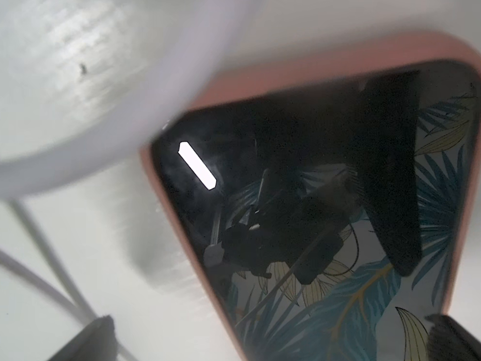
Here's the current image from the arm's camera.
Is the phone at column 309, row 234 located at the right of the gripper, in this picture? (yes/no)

Yes

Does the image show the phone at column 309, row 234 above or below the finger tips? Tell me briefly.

In the image, the phone at column 309, row 234 is above the finger tips.

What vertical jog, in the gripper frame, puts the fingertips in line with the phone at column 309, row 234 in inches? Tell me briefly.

Should be 1.1in up.

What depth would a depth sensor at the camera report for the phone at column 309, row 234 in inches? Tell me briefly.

About 3.4in from the camera.

